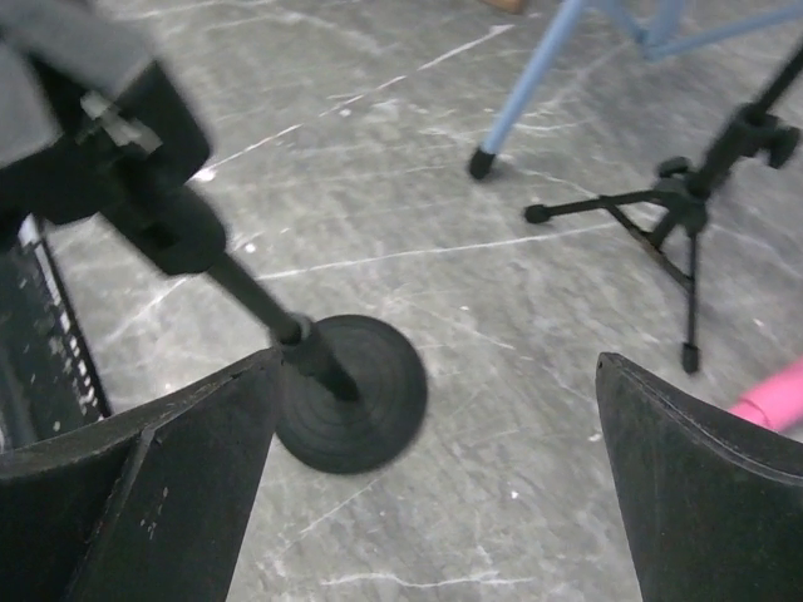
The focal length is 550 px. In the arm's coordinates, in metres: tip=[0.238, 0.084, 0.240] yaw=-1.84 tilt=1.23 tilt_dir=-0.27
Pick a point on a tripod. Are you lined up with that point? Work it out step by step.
Tripod: pixel (754, 132)
Spot straight below the gripper: (444, 447)
Offset right in the image: about 0.154 m
Offset up in the image: about 0.138 m
Image right, in the arm's axes = (cos(yaw), sin(yaw)) = (cos(-1.84), sin(-1.84)) = (-0.266, -0.964)
Image up, in the arm's axes = (-sin(yaw), cos(yaw)) = (0.964, -0.266)
Move = offset right * image right + offset up * image up = 0.154 * (-0.266, -0.964) + 0.138 * (0.964, -0.266) = (0.092, -0.185) m
Goal = tip + move = (0.238, 0.084) + (0.092, -0.185) = (0.330, -0.101) m
Length of the move = sqrt(0.092^2 + (-0.185)^2) = 0.207 m
Lined up (within 0.02 m)? 0.207 >= 0.02, so no
